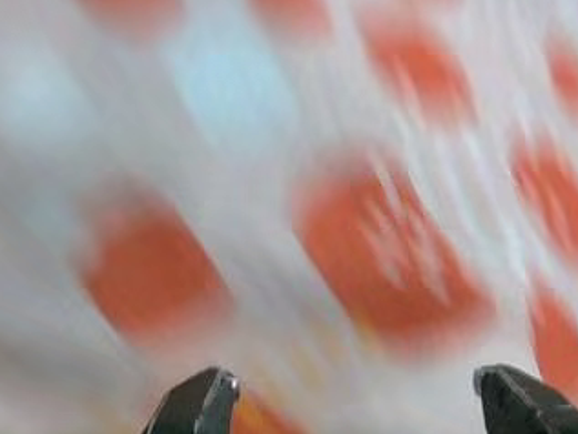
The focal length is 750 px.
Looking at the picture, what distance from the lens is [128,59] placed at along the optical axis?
0.136 metres

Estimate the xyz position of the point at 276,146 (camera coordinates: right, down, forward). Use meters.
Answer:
(-0.003, -0.013, 0.142)

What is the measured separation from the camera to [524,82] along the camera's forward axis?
17.7 cm

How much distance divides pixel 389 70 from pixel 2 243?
8.2 cm

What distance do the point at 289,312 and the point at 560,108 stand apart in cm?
9.6

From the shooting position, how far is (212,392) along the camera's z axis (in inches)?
3.81

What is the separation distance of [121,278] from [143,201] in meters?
0.014

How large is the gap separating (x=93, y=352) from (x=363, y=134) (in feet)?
0.213

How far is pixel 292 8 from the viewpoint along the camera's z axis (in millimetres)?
155

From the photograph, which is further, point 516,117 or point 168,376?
point 516,117

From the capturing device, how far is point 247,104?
0.473ft

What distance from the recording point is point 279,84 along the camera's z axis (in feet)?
0.484

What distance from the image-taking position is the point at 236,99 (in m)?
0.144

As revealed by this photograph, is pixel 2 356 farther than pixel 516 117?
No

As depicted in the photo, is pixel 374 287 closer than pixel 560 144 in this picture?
Yes

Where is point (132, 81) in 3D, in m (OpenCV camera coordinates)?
(-0.028, -0.024, 0.135)

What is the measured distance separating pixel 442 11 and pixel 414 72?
2.7cm

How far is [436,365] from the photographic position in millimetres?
133

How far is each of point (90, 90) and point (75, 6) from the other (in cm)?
1.6

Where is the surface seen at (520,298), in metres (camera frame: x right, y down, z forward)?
(0.045, 0.016, 0.145)

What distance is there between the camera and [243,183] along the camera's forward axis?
136 mm
